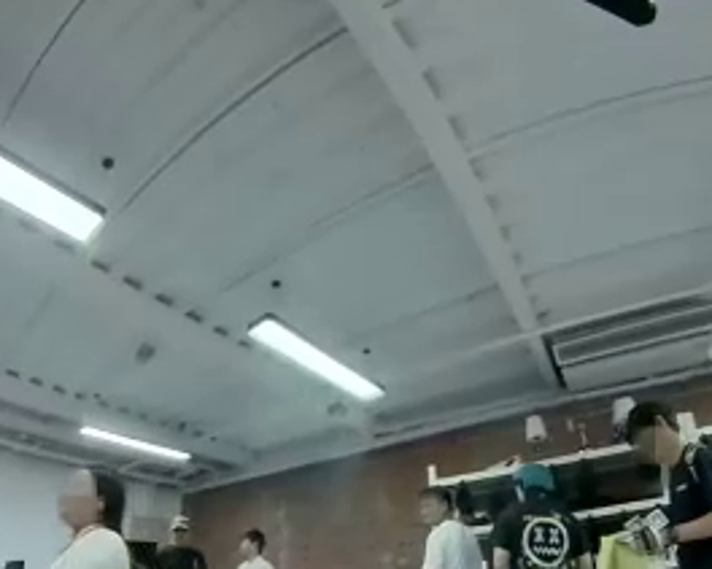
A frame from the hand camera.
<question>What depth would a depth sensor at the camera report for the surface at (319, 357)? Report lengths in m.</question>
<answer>2.66</answer>
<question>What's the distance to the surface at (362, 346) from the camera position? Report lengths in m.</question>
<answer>3.34</answer>
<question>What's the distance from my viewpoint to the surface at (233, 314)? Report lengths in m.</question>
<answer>2.96</answer>
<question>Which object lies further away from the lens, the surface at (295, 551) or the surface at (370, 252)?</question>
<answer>surface at (295, 551)</answer>
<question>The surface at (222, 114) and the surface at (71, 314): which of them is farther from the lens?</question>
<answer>surface at (71, 314)</answer>
